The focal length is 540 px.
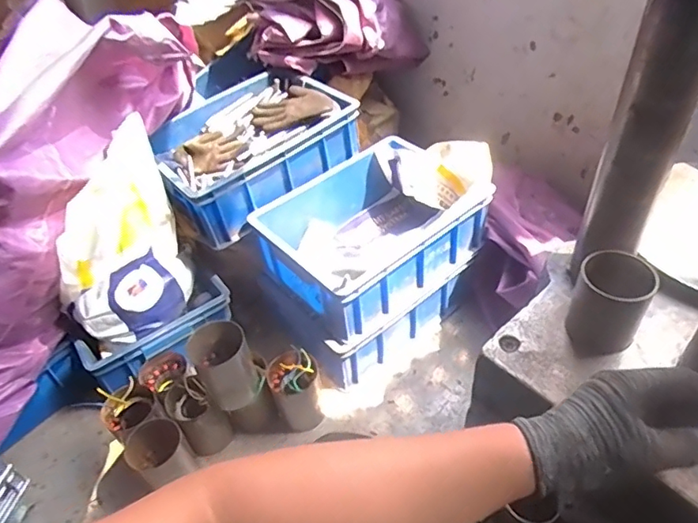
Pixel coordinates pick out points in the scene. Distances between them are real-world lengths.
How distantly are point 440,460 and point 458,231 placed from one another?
0.679 meters

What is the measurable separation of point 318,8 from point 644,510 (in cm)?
106.7

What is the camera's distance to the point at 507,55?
1.215 meters

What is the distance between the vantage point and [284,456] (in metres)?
0.388

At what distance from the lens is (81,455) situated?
1018mm

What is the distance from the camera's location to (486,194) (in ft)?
3.265

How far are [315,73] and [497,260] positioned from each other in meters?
0.580

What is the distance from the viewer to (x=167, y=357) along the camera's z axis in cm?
104.6

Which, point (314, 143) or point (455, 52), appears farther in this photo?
point (455, 52)

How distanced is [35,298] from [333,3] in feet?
2.613

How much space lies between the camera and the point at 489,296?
1176mm

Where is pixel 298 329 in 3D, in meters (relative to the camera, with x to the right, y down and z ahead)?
(-0.099, 0.133, 1.056)

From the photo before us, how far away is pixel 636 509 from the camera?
28.39 inches

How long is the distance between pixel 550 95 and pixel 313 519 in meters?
1.104

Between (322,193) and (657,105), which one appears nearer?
(657,105)

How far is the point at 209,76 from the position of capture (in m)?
1.383

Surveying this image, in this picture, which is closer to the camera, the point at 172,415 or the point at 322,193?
the point at 172,415

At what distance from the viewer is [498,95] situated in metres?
1.278

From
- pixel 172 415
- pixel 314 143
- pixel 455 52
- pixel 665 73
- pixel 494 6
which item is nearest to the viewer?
pixel 665 73

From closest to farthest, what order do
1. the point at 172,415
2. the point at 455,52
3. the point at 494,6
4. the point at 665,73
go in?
the point at 665,73 → the point at 172,415 → the point at 494,6 → the point at 455,52

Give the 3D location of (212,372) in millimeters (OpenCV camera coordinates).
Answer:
(-217, 176, 852)

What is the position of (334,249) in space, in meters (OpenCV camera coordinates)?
(-0.029, -0.025, 1.105)

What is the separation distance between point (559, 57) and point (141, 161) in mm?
878
